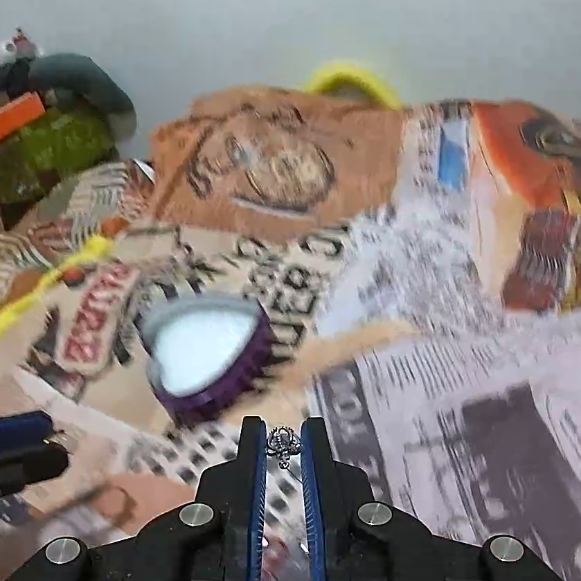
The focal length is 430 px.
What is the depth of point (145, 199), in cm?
100.9
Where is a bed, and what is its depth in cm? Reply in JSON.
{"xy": [532, 313], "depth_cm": 30.6}
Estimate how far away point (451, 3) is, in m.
0.91
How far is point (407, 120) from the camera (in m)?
0.69
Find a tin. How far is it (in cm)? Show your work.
Pixel: (206, 361)
Endpoints: (147, 368), (271, 344)
Size in the image = √((271 - 147)² + (368 - 344)²) = 126 px
Real size ≈ 9.3 cm
Distance = focal length × real size / size in the image = 430 × 9.3 / 126 = 31.7 cm
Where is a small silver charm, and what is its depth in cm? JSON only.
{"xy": [284, 444], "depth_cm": 12.3}
